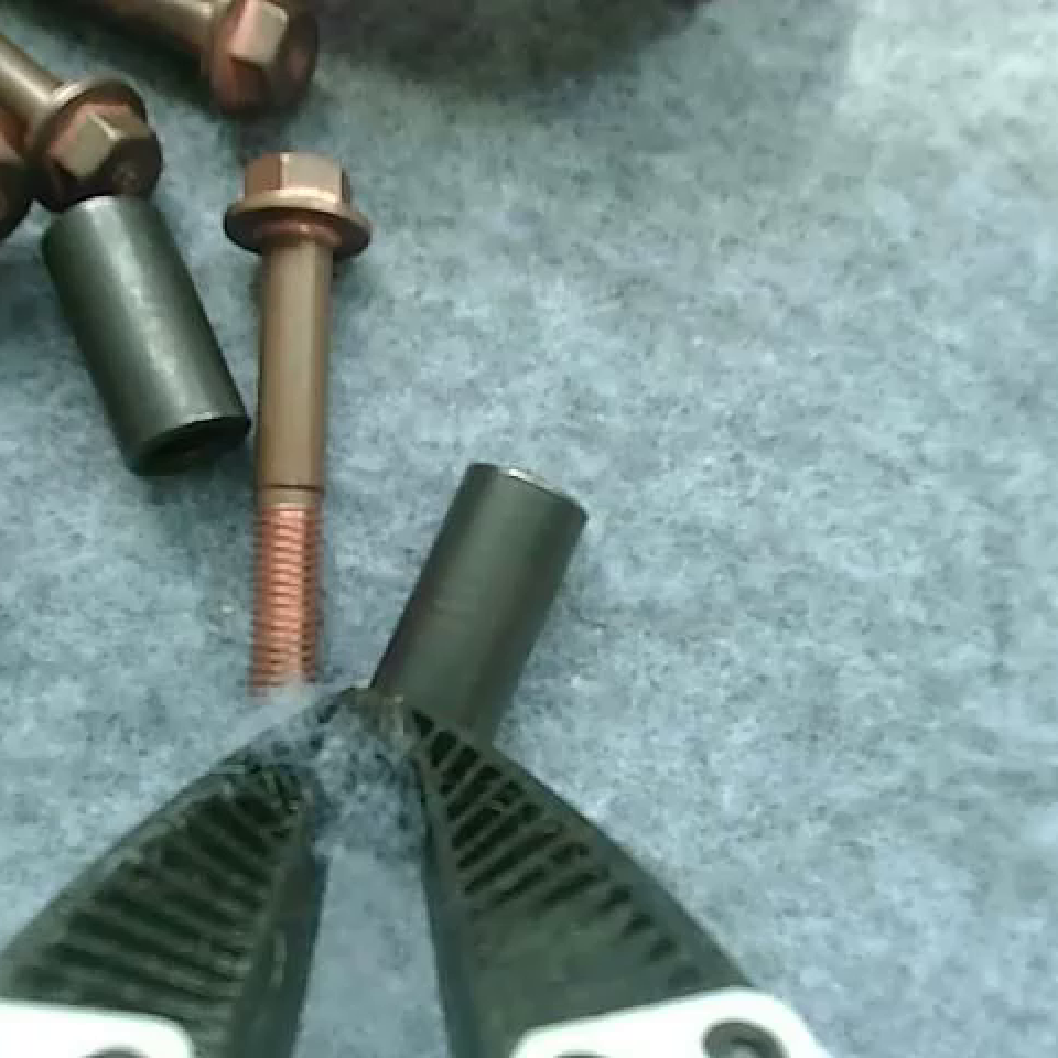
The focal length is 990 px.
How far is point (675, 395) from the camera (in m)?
0.145
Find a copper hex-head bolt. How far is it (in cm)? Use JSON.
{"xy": [296, 219], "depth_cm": 13.3}
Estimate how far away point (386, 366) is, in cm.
14.4
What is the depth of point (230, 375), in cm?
13.4
